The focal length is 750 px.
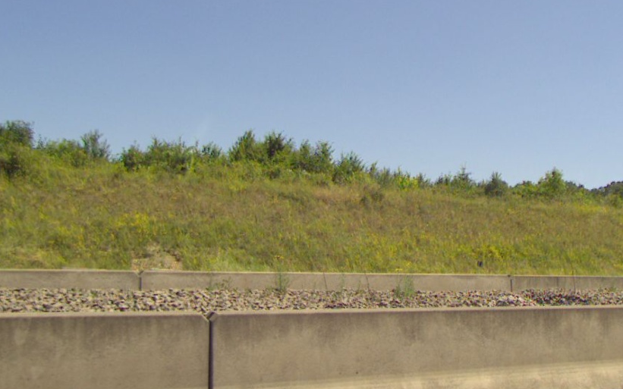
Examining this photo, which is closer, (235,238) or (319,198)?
(235,238)

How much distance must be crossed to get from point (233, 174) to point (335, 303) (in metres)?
30.5

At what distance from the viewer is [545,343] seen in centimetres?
830

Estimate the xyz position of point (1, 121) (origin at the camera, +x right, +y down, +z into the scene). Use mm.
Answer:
(-20975, -4680, 51413)

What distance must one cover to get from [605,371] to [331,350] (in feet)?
12.3

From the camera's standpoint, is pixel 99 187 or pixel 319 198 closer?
pixel 99 187

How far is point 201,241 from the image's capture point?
32.8 meters

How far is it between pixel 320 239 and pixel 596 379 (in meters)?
27.9

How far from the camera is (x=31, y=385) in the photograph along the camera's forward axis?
572 cm

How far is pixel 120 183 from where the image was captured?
34.7m

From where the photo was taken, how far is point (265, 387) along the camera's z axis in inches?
258

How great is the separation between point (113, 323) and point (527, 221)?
42.6 m

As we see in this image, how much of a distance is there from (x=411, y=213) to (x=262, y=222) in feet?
32.8

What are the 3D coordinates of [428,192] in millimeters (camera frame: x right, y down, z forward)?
(6998, -111, 44765)

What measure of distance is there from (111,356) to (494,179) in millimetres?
46772

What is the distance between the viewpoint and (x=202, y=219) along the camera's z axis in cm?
3382

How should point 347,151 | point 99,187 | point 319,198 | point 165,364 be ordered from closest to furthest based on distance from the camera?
point 165,364
point 99,187
point 319,198
point 347,151

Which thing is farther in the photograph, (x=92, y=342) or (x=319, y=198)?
(x=319, y=198)

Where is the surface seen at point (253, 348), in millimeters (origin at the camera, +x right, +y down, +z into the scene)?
(-518, 1308, 6518)

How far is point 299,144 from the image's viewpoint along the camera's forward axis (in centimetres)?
6516

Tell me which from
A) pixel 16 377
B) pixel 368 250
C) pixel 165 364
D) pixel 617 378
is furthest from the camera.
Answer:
pixel 368 250

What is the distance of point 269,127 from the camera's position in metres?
61.5

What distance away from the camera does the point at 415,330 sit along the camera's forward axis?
24.5ft
